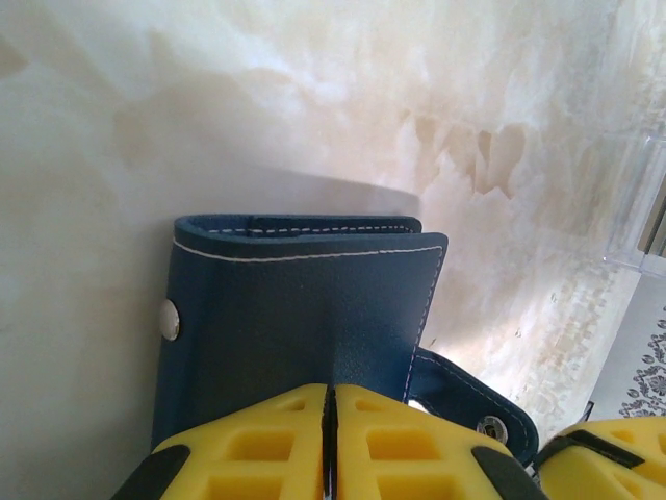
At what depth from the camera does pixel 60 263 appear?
60 millimetres

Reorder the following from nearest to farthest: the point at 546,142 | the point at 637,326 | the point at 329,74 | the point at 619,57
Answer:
the point at 329,74 → the point at 546,142 → the point at 619,57 → the point at 637,326

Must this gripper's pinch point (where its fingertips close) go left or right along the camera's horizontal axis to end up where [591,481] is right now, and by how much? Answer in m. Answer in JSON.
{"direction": "right", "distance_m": 0.063}

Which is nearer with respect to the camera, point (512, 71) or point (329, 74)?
point (329, 74)

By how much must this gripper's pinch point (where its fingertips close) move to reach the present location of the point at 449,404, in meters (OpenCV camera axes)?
(0.037, 0.013, 0.033)

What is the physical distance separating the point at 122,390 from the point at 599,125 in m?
0.256

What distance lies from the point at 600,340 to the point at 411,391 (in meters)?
0.481

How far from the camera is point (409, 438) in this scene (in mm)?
70

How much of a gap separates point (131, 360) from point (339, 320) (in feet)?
0.138

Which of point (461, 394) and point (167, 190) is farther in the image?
point (461, 394)

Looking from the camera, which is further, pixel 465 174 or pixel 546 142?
pixel 546 142

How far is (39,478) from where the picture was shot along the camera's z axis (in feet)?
0.223

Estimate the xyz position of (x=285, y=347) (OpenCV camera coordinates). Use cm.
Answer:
(-0.8, 1.9, 8.3)

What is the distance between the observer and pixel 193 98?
0.217 feet

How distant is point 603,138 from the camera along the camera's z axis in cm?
23.3

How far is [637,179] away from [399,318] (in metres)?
0.344

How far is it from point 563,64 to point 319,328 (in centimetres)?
15.3

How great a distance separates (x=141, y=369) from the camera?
75 millimetres

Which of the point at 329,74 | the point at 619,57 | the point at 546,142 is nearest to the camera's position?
the point at 329,74

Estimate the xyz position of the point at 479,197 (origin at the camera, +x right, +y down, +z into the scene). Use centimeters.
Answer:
(5.5, -2.0, 14.8)

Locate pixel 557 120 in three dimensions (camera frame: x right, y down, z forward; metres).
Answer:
(0.101, -0.058, 0.177)

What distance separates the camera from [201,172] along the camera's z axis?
0.071 m

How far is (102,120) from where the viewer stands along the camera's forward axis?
0.058 metres

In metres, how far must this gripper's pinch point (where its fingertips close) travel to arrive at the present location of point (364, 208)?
0.048

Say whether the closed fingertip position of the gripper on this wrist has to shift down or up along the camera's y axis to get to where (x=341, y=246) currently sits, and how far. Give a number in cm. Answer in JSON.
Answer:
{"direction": "up", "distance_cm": 3.6}

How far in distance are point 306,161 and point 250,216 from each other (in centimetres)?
1.8

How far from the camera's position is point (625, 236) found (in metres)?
0.358
